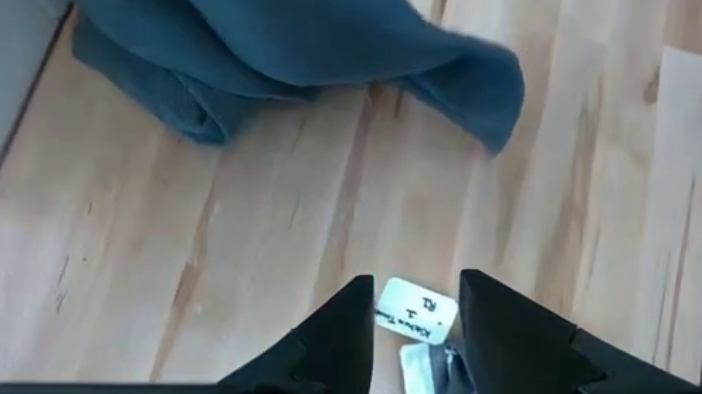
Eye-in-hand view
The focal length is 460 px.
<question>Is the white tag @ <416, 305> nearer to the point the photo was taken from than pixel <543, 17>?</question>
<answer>yes</answer>
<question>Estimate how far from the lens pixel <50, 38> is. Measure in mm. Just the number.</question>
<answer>344</answer>
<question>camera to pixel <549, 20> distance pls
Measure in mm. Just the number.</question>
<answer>354</answer>
